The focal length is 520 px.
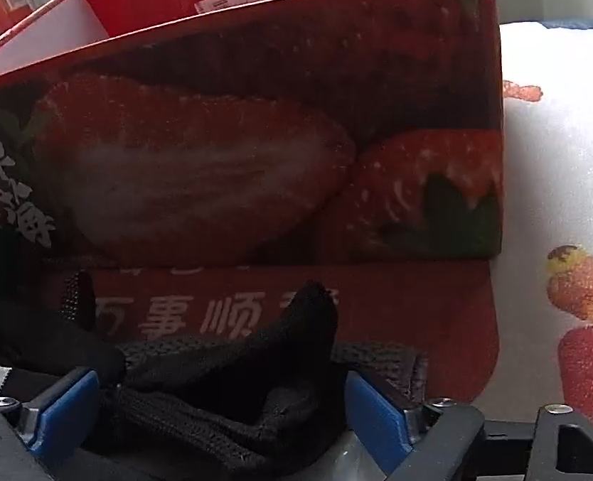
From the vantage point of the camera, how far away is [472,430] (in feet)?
0.28

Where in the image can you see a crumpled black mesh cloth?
(246, 379)

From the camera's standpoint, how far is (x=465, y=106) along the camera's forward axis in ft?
0.61

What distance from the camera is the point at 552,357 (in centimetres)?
19.1

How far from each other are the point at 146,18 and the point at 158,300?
26.8 cm

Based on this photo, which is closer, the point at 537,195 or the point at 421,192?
the point at 421,192

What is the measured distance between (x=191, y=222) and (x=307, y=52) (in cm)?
10.8

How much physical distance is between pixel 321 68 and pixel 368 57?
0.058 ft

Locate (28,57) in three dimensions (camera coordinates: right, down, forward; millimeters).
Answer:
(-193, -138, 339)

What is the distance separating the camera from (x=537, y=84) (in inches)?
13.23

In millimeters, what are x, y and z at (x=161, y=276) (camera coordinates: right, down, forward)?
(-73, 20, 284)

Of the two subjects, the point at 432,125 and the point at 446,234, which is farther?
the point at 446,234

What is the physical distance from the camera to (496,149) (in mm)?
197

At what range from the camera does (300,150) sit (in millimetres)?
214

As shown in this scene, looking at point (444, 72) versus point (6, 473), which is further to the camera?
point (444, 72)

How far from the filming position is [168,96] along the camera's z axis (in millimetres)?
205

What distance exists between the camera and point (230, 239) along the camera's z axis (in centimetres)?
25.8

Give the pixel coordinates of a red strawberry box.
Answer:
(246,150)

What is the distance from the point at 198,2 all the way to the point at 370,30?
27.4cm
